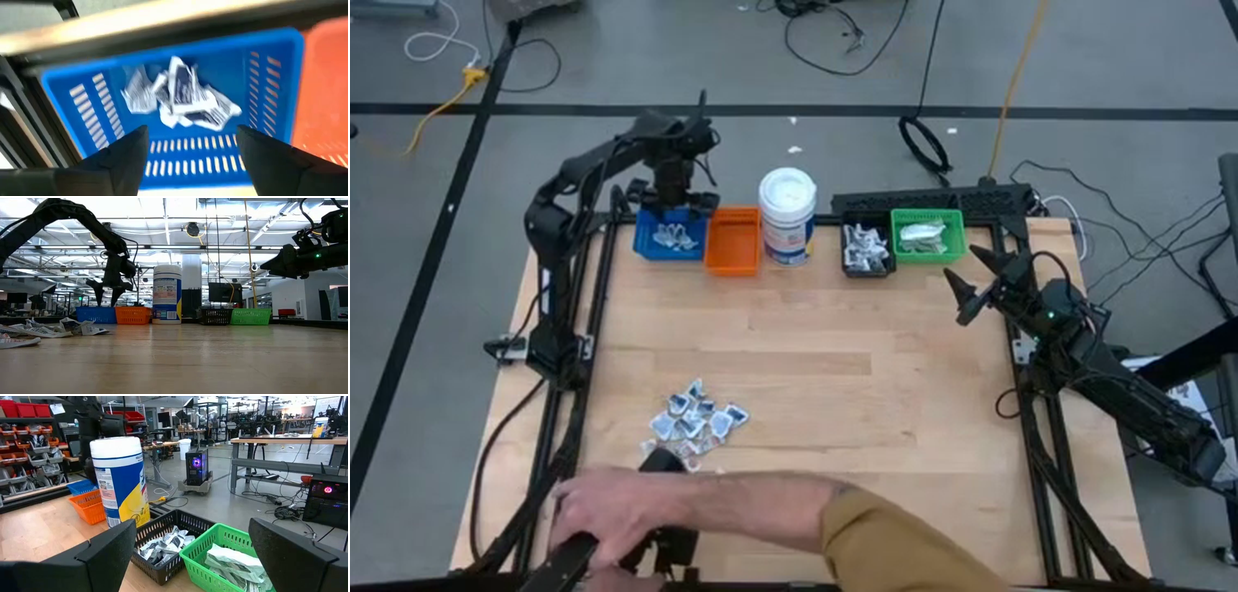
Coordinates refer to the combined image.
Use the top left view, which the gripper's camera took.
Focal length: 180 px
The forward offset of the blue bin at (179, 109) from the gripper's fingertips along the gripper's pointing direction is 5 cm.
